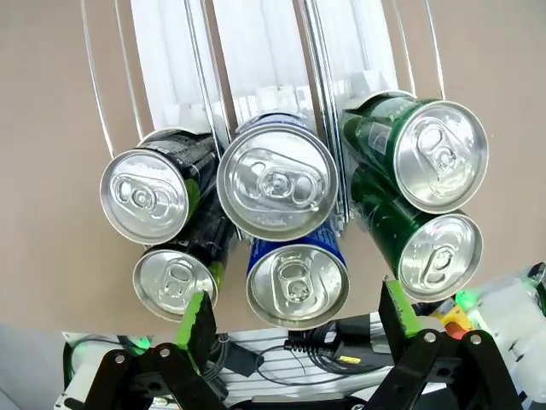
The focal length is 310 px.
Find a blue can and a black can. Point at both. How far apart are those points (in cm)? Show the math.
Blue can: pixel (275, 181), depth ≈ 12.8 cm
Black can: pixel (146, 194), depth ≈ 14.9 cm
Difference across the image ≈ 6.6 cm
Depth difference = 14.9 - 12.8 = 2.1 cm
Straight-line distance = sqrt(difference across the image^2 + depth difference^2) = sqrt(6.6^2 + 2.1^2) = 6.9 cm
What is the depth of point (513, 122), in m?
0.25
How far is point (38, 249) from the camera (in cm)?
31.3
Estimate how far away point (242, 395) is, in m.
0.59
